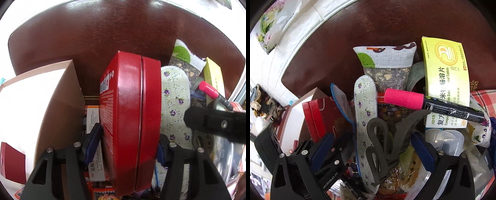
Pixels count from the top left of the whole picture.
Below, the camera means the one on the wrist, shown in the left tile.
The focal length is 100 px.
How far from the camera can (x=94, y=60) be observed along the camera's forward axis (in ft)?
0.52

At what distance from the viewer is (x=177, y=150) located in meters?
0.06

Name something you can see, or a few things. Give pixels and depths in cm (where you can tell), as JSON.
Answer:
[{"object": "orange-and-white carton", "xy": [92, 123]}, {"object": "flat red box", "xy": [130, 123], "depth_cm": 6.6}, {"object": "brown container", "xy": [60, 99]}, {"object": "dark wooden headboard", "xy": [109, 34], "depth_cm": 13.0}, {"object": "small red box", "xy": [12, 162]}]

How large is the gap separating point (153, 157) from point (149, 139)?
20mm

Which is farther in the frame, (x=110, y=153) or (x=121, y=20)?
(x=121, y=20)

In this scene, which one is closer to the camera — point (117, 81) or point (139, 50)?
point (117, 81)

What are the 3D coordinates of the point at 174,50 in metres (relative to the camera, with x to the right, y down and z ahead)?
(0.089, -0.087, 0.144)

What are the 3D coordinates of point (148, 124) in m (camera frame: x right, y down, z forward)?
(0.019, 0.017, 0.069)

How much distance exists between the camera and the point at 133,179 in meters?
0.07

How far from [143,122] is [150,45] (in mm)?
135

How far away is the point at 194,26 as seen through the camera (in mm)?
111

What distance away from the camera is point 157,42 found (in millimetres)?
140

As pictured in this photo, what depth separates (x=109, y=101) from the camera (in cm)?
8.3

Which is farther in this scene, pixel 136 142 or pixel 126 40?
pixel 126 40

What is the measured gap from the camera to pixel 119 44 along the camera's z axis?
5.62 inches

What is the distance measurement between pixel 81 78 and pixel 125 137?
15.6cm

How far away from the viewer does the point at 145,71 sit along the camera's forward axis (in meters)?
0.07

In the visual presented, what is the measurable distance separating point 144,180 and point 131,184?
0.01 meters
